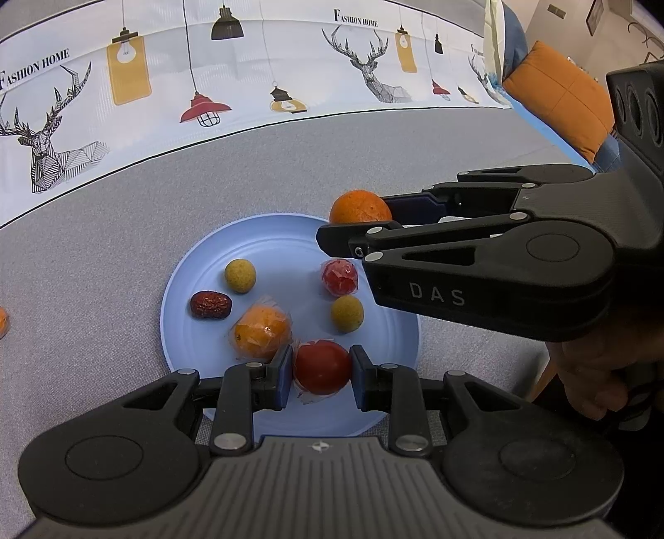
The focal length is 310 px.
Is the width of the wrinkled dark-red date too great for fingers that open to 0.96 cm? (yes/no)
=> Yes
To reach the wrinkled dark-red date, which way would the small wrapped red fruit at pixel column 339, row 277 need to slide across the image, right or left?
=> Left
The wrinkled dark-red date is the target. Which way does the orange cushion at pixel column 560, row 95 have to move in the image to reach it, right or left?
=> Left
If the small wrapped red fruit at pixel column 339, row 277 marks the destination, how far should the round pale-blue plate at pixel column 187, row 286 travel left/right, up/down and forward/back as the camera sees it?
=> Right 12.1 cm, up 0.8 cm, forward 2.5 cm
